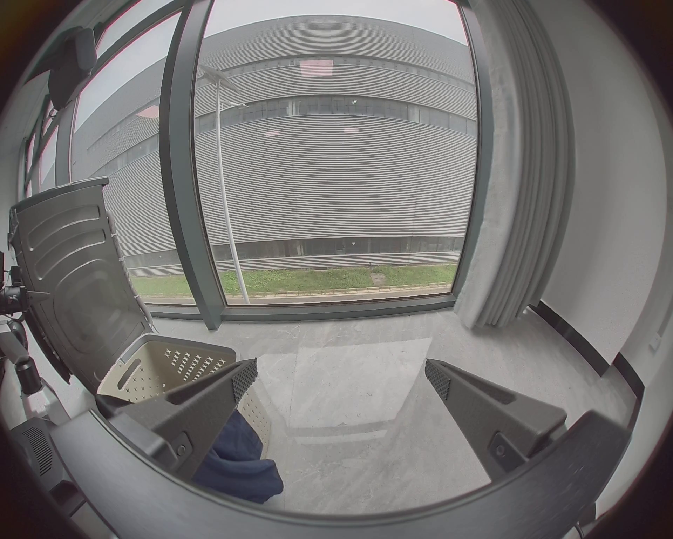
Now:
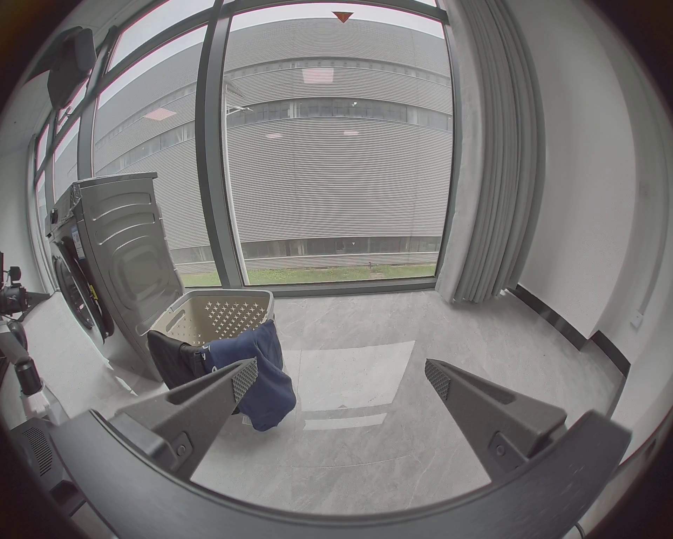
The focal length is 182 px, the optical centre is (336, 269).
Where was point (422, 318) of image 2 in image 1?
[440, 350]
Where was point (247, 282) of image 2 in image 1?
[228, 298]
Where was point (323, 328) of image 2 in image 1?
[320, 368]
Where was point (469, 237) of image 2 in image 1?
[501, 253]
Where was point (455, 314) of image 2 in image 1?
[476, 342]
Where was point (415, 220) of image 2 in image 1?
[433, 227]
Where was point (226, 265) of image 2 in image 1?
[202, 285]
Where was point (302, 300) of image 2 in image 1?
[295, 326]
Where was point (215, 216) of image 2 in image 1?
[184, 226]
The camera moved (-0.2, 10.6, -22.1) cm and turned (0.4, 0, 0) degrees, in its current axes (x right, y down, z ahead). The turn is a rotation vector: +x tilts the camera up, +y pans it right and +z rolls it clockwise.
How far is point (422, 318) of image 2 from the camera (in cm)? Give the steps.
Match in image 1: (440, 350)
Lens distortion: too large to triangulate
Depth by eye: about 95.2 cm
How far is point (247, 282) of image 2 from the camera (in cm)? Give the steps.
Match in image 1: (228, 298)
Lens distortion: too large to triangulate
Depth by eye: about 119.7 cm
